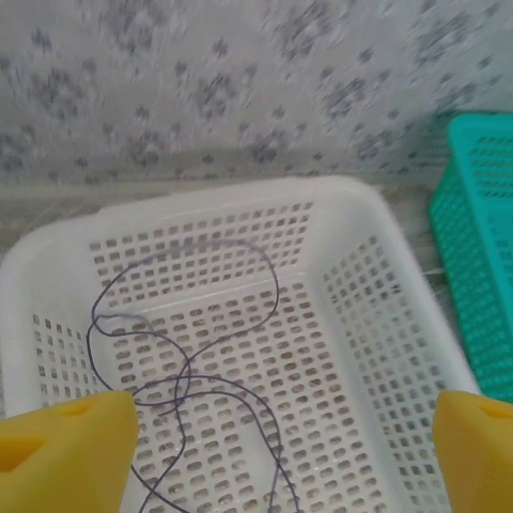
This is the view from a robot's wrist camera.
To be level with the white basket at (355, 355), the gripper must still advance 21.5 centimetres.
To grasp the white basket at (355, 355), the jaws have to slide right.
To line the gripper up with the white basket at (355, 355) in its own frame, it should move 6.1 centimetres to the right and 15.5 centimetres down.
